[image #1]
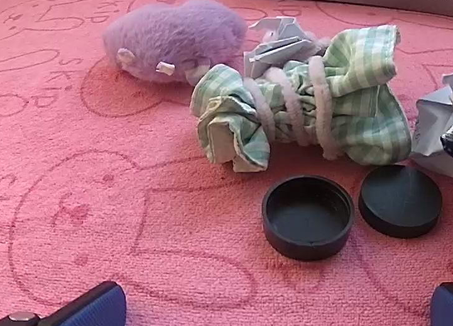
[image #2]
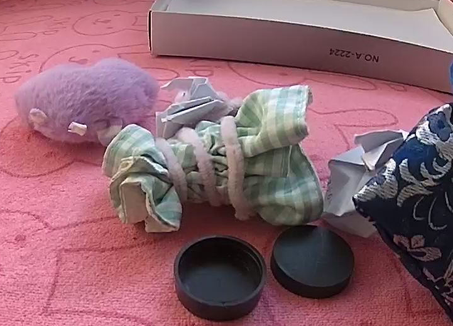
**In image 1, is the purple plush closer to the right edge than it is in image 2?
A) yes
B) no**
A

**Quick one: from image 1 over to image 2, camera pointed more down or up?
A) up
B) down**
A

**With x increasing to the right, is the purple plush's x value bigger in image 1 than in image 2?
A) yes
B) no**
A

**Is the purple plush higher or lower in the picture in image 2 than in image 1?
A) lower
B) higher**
A

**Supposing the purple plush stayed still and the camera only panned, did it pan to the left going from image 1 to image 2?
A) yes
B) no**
B

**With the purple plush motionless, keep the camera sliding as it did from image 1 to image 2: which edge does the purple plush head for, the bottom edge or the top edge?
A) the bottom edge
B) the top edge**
A

